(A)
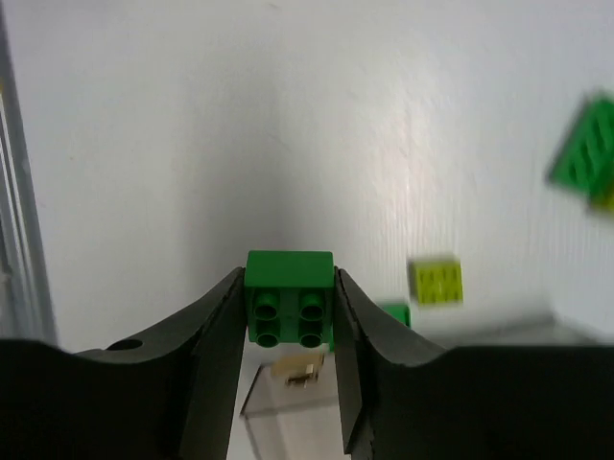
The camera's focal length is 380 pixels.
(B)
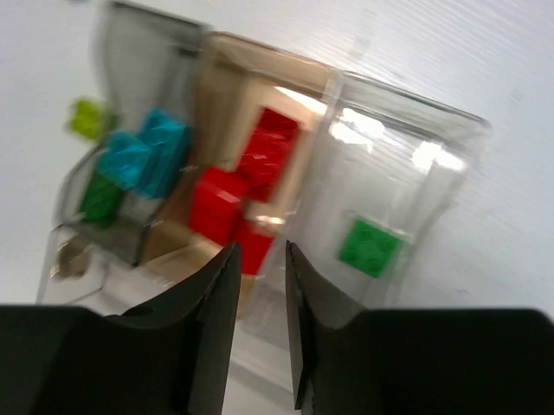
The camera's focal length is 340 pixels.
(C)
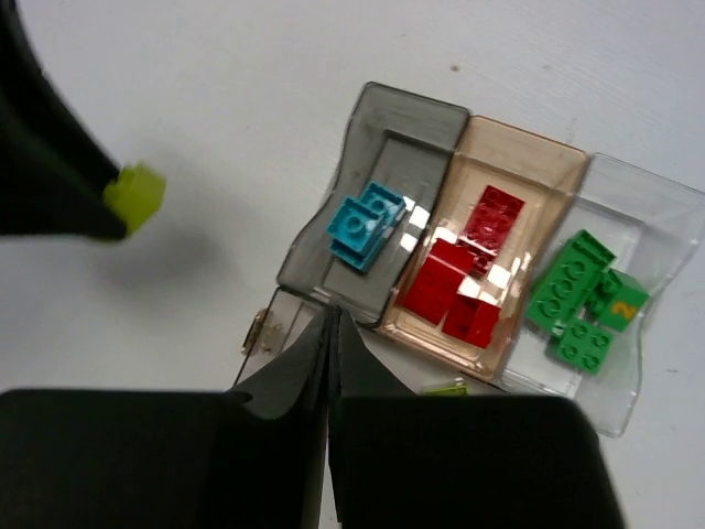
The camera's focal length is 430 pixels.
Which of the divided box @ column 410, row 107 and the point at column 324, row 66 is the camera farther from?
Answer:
the point at column 324, row 66
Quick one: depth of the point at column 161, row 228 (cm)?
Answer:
39.0 centimetres
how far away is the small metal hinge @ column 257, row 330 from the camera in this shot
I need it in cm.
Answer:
31.8 centimetres
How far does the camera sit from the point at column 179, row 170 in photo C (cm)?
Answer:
39.5 centimetres
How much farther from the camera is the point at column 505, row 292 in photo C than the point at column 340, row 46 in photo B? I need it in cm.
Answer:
9.5 centimetres
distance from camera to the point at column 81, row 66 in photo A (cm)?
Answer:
28.2 centimetres
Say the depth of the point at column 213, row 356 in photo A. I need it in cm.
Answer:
8.7 centimetres
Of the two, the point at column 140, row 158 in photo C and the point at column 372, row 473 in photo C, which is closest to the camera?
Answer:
the point at column 372, row 473 in photo C
